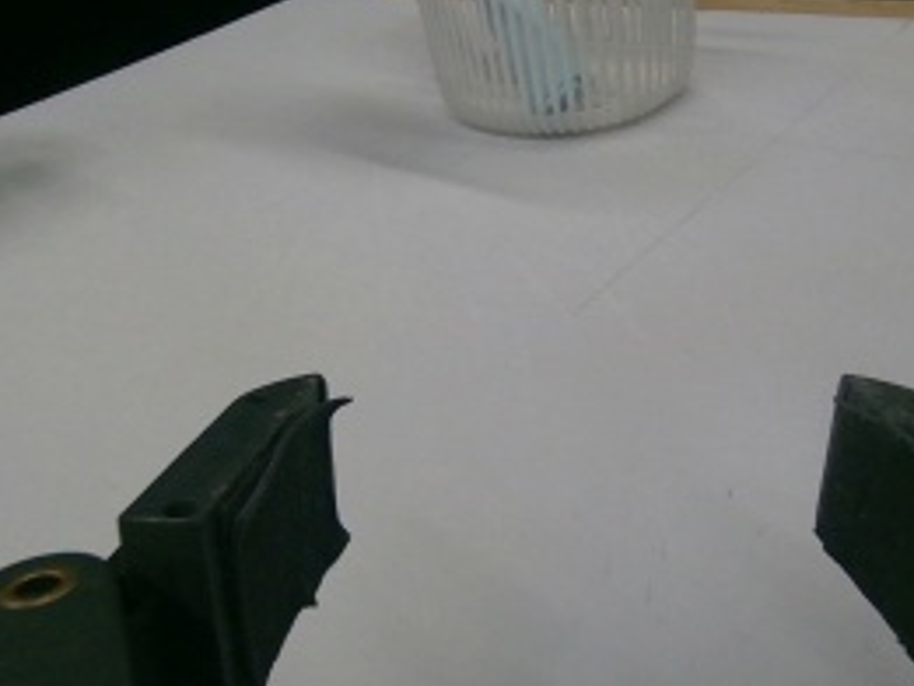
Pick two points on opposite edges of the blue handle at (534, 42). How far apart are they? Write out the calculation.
Physical size ~ 2.6 cm
Endpoints: (508, 56), (565, 28)
Apparent size = sqrt((565 - 508)**2 + (56 - 28)**2) = 64 px
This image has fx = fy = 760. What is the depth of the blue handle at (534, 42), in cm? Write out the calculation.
Depth = focal length * physical size / apparent size = 760 * 2.6 / 64 = 30.9 cm
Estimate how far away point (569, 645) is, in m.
0.153
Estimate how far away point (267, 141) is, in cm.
39.7
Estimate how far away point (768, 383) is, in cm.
20.0
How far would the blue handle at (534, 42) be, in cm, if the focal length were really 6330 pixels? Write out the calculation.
Depth = focal length * physical size / apparent size = 6330 * 2.6 / 64 = 257.2 cm
